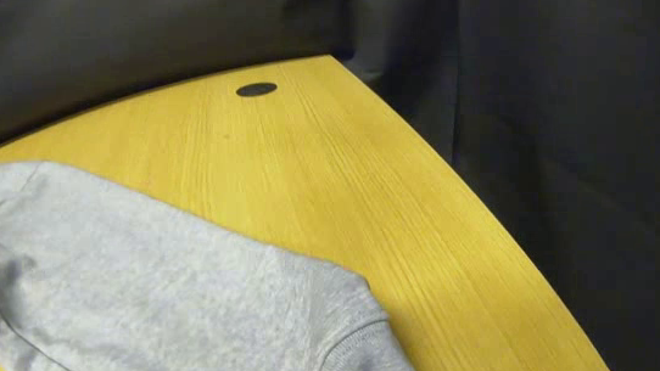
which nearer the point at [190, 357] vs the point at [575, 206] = The point at [190, 357].
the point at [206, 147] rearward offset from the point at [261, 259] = 167mm.
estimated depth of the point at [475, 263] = 234mm.
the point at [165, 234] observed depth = 257mm.
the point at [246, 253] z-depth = 233mm.
